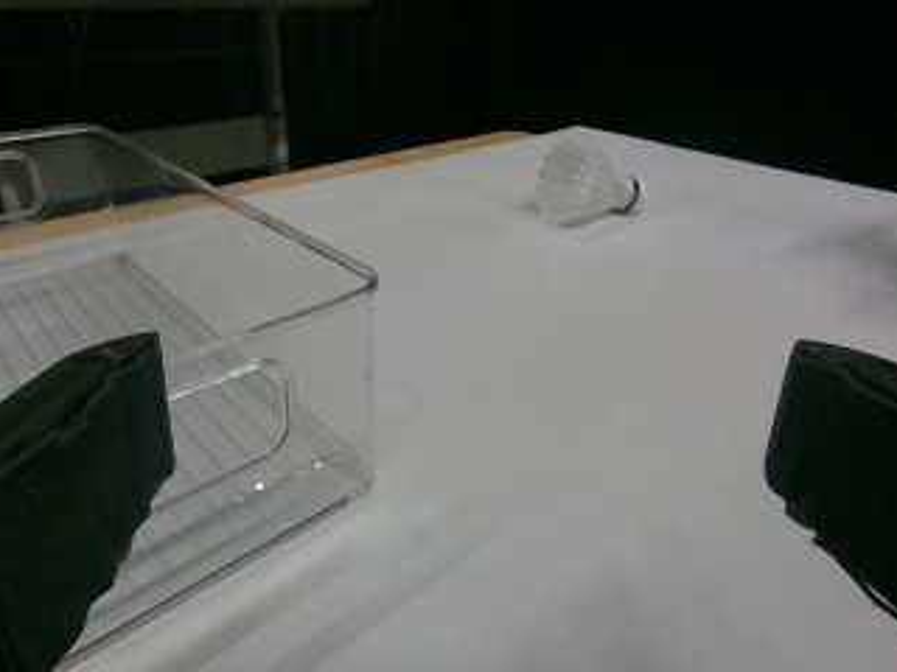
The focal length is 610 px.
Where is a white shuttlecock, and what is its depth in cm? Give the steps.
Pixel: (587, 191)
Edge pixels: (559, 225), (609, 160)
Size in pixels = √((609 − 559)² + (225 − 160)²) = 82 px
Physical size ≈ 5.6 cm
Distance = focal length × physical size / size in pixels = 610 × 5.6 / 82 = 41.7 cm
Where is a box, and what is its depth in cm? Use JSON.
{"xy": [18, 245], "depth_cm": 35.0}
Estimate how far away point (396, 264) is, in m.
0.369
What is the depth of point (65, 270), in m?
0.347
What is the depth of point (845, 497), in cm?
7.7
